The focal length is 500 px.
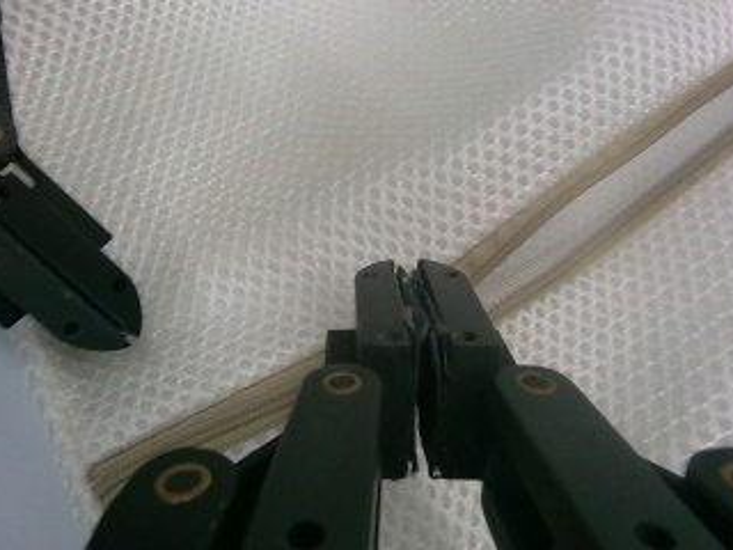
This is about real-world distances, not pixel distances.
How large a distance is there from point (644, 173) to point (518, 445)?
0.08m

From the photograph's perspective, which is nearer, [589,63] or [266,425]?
[266,425]

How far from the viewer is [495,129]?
0.377 ft

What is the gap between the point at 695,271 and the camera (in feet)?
0.33

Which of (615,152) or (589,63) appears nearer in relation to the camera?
(615,152)

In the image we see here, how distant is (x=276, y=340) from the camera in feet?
0.31

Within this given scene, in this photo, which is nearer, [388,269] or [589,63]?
[388,269]

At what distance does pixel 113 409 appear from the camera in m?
0.09

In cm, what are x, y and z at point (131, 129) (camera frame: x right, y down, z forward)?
(-6.4, -4.0, 13.5)

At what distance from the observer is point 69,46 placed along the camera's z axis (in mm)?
136

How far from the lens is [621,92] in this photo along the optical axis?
0.12 meters

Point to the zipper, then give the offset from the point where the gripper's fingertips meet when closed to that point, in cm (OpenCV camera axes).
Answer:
(587, 200), offset (3.9, -2.2, -0.6)

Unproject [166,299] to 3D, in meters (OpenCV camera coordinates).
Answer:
(-0.040, 0.005, 0.098)

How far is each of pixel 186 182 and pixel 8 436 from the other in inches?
2.74

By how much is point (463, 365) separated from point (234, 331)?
4.6 centimetres

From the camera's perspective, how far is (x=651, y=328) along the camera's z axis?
0.10 metres

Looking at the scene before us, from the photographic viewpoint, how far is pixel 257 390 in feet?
0.30
